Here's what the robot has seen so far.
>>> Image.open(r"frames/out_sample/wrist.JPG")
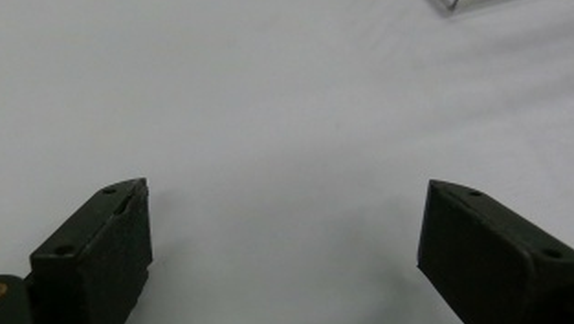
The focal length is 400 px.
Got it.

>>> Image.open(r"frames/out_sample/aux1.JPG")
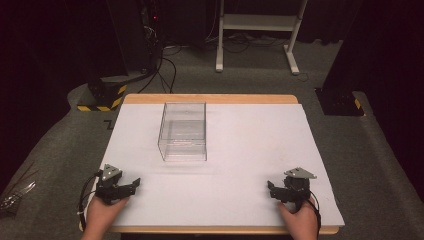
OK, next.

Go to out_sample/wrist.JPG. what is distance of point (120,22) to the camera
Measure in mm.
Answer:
164
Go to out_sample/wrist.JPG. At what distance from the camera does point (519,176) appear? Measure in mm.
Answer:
139
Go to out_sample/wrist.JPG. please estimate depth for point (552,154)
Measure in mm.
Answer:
143
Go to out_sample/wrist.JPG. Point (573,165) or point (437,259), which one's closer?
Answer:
point (437,259)
